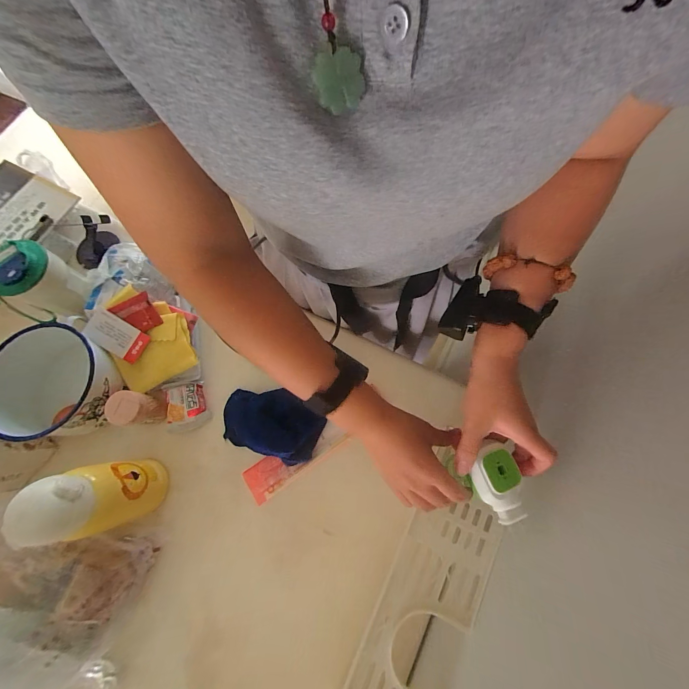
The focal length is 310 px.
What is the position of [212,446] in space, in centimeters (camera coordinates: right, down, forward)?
(-22.3, 17.2, 51.5)

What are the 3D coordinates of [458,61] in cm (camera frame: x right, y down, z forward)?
(5.2, -12.9, 13.9)

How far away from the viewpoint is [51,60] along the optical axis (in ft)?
0.487

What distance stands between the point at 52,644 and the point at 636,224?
2.612ft

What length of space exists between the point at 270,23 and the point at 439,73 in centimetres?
7.8

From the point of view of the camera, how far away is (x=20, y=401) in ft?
1.645

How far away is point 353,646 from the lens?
404 mm

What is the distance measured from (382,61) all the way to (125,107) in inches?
5.58

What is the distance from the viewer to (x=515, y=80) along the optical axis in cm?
13.0

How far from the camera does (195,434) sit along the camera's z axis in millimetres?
513

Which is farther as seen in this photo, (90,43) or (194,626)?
(194,626)

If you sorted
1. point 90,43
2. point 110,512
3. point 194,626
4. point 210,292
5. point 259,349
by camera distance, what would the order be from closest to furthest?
point 90,43 → point 210,292 → point 259,349 → point 110,512 → point 194,626

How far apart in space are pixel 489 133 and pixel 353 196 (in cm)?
7.1

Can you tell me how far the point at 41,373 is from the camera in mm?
546

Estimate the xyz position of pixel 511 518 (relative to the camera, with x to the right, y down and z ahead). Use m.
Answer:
(0.167, 0.174, 0.305)

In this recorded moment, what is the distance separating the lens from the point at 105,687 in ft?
1.353

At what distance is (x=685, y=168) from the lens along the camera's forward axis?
31.5cm

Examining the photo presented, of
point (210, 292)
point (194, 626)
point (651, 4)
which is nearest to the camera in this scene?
point (651, 4)

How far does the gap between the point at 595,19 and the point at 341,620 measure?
592 millimetres

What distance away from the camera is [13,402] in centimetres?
49.1

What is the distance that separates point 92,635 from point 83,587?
0.192 ft

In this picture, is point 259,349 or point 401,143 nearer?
point 401,143

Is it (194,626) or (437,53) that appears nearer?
(437,53)
